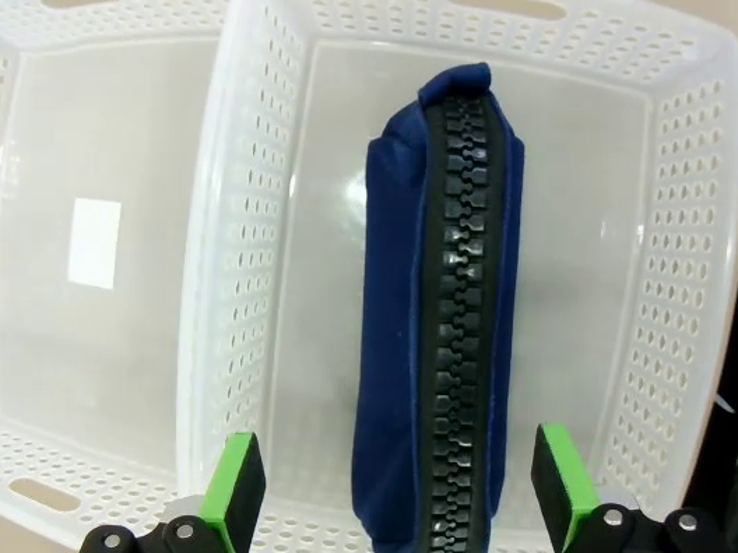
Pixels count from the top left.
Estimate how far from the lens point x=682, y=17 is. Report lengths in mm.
164 millimetres
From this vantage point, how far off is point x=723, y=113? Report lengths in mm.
169 millimetres
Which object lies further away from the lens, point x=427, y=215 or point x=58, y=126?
point x=58, y=126
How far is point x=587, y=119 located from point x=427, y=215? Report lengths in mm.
137 millimetres
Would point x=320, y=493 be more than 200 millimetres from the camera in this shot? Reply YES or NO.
YES
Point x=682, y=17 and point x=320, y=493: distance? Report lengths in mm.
297 millimetres
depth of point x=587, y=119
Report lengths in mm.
240 millimetres
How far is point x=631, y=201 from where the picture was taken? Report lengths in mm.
237 millimetres
